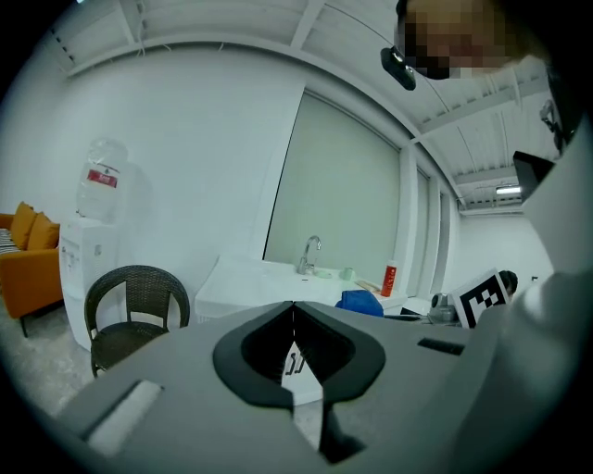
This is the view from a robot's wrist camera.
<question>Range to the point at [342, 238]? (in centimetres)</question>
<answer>~125.2 cm</answer>
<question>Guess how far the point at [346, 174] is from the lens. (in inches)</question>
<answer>~50.3 in</answer>
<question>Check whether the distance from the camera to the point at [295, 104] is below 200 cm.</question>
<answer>Yes</answer>
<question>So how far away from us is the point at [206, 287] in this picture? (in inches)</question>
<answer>~14.8 in</answer>
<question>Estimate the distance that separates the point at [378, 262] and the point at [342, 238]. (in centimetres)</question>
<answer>~62.3 cm</answer>
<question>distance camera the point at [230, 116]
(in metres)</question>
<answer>~0.779 m</answer>
